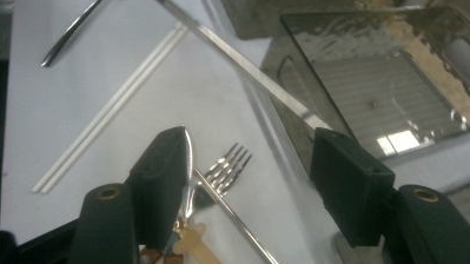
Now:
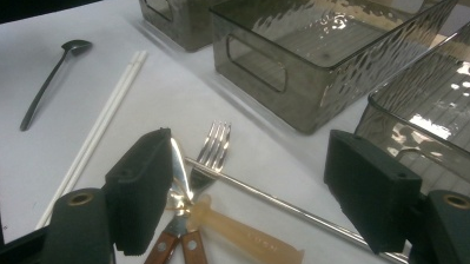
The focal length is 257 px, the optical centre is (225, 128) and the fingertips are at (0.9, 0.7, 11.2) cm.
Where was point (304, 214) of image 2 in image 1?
out of view
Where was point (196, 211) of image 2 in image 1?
[187, 238]
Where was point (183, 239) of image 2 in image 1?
[165, 259]
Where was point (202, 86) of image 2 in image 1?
[237, 87]
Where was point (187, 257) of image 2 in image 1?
out of view
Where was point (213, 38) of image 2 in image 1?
[271, 34]
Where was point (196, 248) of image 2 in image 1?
out of view
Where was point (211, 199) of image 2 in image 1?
[205, 230]
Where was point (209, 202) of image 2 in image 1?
[202, 232]
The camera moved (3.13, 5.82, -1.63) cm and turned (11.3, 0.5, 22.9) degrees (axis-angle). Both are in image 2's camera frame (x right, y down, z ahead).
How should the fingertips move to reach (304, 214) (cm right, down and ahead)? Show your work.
Same point in image 1: out of view, so can't triangulate
Estimated depth ~ 19.1 cm
Right of the camera = (x - centre x) * depth / focal length = (304 - 225) * 19.1 / 257 = 5.9 cm
Down from the camera = (y - centre y) * depth / focal length = (214 - 128) * 19.1 / 257 = 6.4 cm
From the fingertips = (right, down, depth) - fingertips = (5.9, 6.4, 19.1) - (0.9, 0.7, 11.2) = (5.0, 5.7, 7.9) cm
If I closed now, would that point be between the fingertips? no
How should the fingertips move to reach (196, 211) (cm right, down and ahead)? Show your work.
Same point in image 1: (187, 238)
Lens distortion: small
With the camera's turn undone = (187, 238) rotated by (-11.3, -0.5, -22.9) degrees = (242, 311)
Parallax in y = 311 - 211 = 100 px
Pixels from centre = 311 - 128 = 183 px
Depth = (focal length * move down - pixels from centre * move ahead) / parallax = (257 * 5.82 - 183 * (-1.63)) / 100 = (1495.74 - (-298.29)) / 100 = 1794.03 / 100 = 17.9 cm
Right of the camera = (x - centre x) * depth / focal length = (196 - 225) * 17.9 / 257 = -2.0 cm
Down from the camera = (y - centre y) * depth / focal length = (211 - 128) * 17.9 / 257 = 5.8 cm
From the fingertips = (right, down, depth) - fingertips = (-2.0, 5.8, 17.9) - (0.9, 0.7, 11.2) = (-2.9, 5.1, 6.7) cm
If I closed now, would that point be between the fingertips? no
